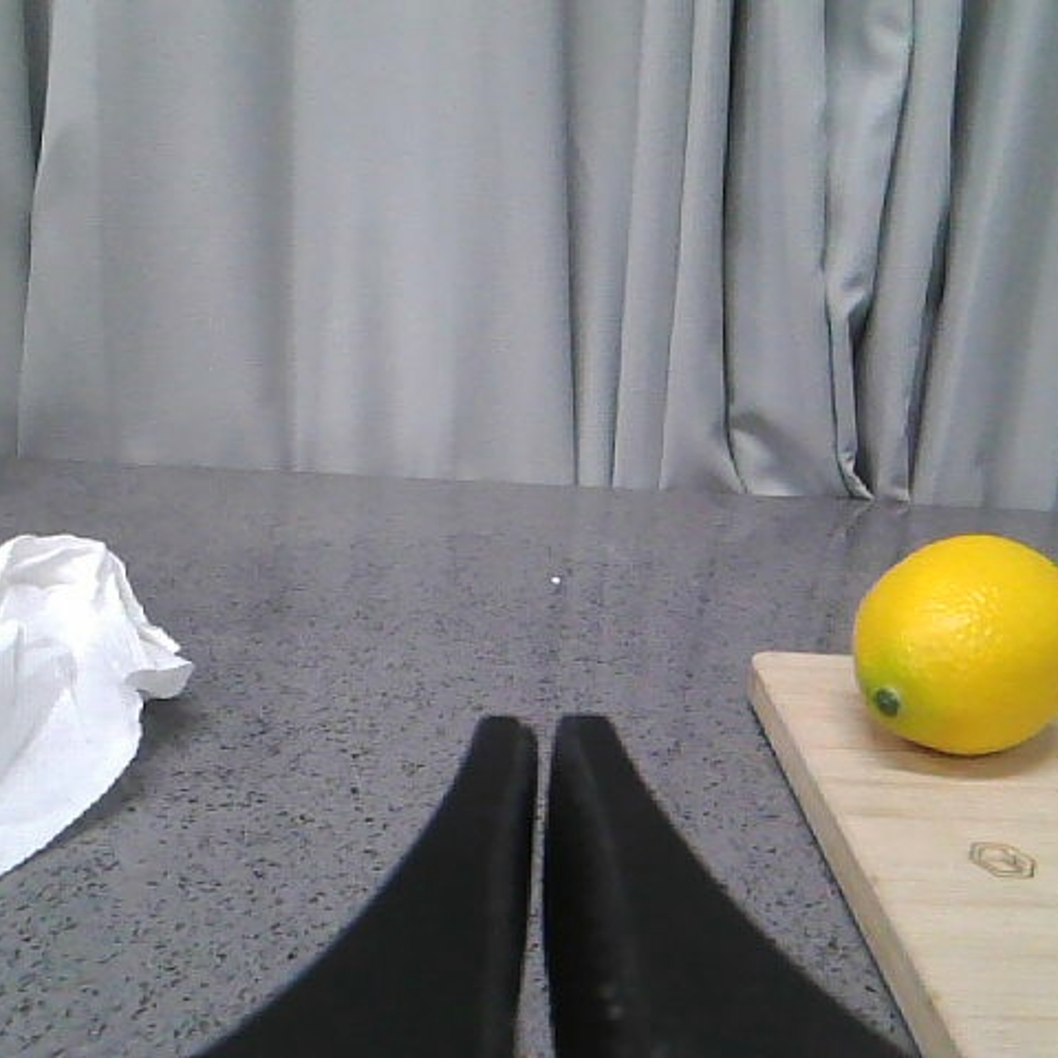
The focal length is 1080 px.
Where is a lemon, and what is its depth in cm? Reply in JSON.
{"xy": [973, 633], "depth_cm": 33.0}
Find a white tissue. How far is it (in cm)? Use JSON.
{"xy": [27, 684], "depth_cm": 35.5}
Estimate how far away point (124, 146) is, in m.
0.69
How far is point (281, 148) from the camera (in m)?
0.70
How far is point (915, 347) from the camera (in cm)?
72.1
